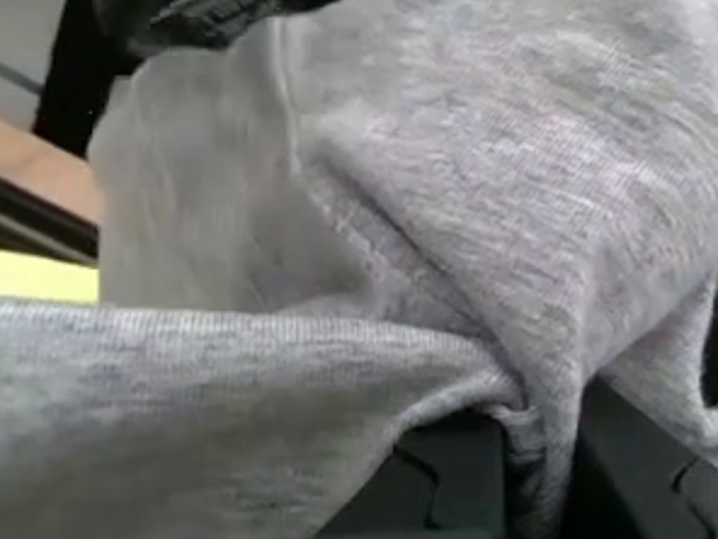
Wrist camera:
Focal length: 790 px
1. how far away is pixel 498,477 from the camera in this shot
Approximately 7.1 cm
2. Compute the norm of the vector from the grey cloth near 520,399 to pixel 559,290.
Approximately 1.3 cm
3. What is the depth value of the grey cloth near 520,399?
Approximately 8.6 cm
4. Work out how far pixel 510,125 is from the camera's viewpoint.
Approximately 9.4 cm
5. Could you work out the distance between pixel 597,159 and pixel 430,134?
Approximately 2.1 cm
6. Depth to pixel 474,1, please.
Approximately 10.1 cm
